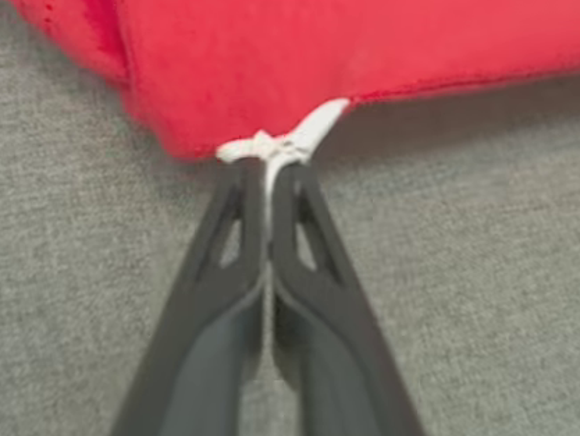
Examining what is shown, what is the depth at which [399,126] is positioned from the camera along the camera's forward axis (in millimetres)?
150

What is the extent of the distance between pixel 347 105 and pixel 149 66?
3.8cm

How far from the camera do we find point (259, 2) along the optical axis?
13.6 cm

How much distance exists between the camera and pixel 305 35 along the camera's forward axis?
5.36 inches

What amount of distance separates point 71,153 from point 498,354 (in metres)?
0.095

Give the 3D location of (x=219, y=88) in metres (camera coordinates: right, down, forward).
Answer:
(-0.014, -0.025, 0.127)

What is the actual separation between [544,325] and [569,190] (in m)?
0.032

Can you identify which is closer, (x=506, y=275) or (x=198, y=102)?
(x=198, y=102)

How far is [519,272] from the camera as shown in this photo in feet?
0.492

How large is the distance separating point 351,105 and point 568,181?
0.060 meters

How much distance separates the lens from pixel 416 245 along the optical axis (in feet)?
0.473

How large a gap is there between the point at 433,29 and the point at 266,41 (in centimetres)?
3.7

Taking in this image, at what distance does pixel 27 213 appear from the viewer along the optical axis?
0.408 feet

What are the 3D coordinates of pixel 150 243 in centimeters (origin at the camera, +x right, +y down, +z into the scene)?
(-2.7, 0.5, 12.9)

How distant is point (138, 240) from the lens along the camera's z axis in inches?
5.06

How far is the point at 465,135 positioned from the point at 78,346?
0.306ft

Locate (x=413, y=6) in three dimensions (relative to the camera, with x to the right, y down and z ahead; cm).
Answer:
(2.7, -4.6, 14.6)

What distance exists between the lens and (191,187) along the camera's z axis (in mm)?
133

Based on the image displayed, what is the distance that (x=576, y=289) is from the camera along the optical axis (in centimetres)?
15.3
